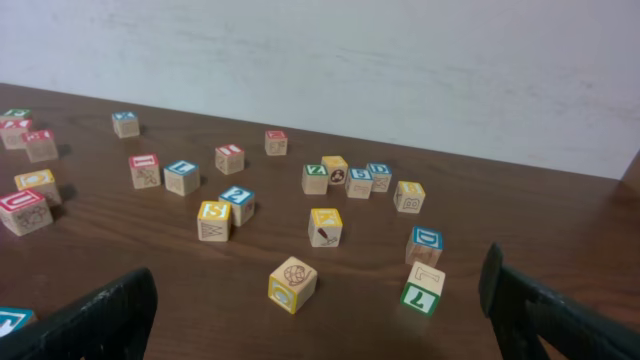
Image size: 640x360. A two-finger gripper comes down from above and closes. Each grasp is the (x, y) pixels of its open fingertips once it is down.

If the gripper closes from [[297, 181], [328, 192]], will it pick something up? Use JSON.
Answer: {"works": true}

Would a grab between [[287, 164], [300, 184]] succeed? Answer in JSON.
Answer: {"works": false, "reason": "finger_hits_object"}

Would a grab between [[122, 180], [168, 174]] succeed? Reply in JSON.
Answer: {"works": true}

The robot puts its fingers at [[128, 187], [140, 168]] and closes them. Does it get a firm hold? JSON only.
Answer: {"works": true}

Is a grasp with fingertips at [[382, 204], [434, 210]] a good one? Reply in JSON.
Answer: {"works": true}

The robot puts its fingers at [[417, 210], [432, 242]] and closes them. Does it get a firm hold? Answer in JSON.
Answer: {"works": false, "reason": "finger_hits_object"}

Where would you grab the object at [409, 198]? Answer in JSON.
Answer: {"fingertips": [[388, 200], [424, 204]]}

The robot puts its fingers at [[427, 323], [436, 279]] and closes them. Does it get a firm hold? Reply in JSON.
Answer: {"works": true}

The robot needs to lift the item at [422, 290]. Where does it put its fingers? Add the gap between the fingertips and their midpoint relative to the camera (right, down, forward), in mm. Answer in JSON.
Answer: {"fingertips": [[393, 282], [445, 306]], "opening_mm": 51, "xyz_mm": [97, 110, 308]}

